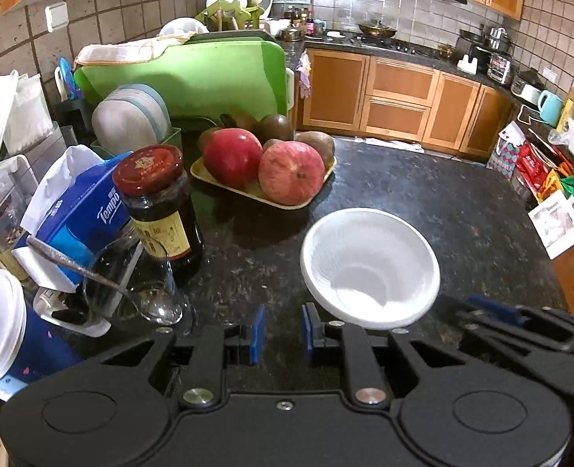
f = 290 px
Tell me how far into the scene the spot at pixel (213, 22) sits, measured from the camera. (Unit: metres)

The camera is 1.356 metres from the spot at pixel (213, 22).

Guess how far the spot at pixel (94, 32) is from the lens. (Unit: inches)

Its depth is about 26.5 inches.

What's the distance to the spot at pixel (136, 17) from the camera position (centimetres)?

I'd say 86.7 centimetres.

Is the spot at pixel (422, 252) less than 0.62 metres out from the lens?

Yes

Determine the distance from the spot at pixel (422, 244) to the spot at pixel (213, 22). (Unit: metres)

It comes to 1.754 metres.

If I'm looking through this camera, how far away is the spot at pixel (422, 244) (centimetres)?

Looks like 27.3 centimetres.

